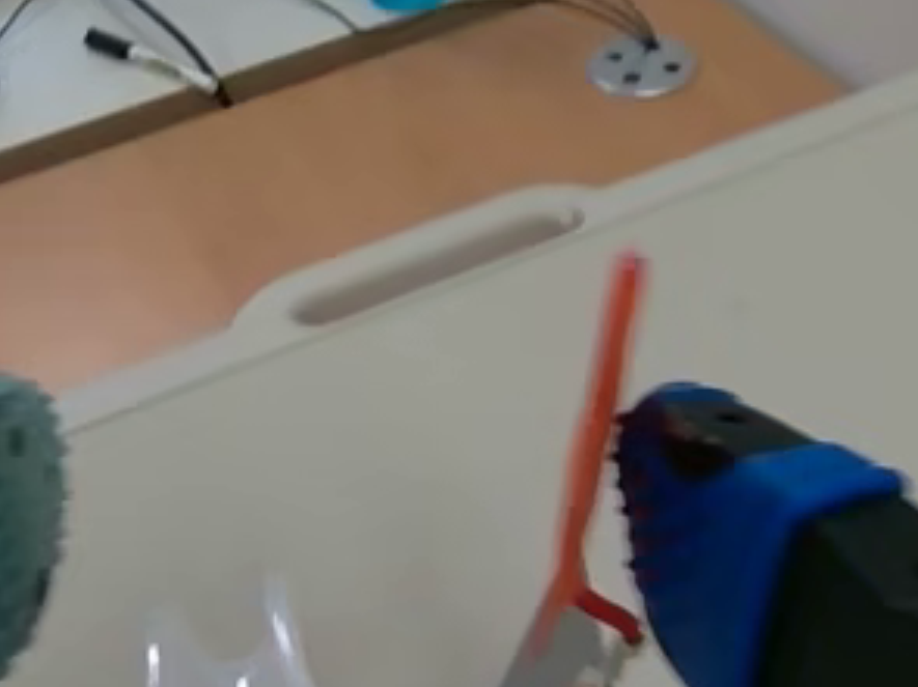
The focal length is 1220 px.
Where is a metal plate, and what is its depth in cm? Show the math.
Position in the image: (633, 66)
Edges: (589, 68), (695, 68)
Size in pixels = 695 - 589 = 106 px
Physical size ~ 7.2 cm
Depth = focal length * physical size / size in pixels = 1220 * 7.2 / 106 = 82.9 cm
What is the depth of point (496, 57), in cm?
86.2
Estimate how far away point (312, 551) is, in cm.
32.1
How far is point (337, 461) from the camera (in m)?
0.34
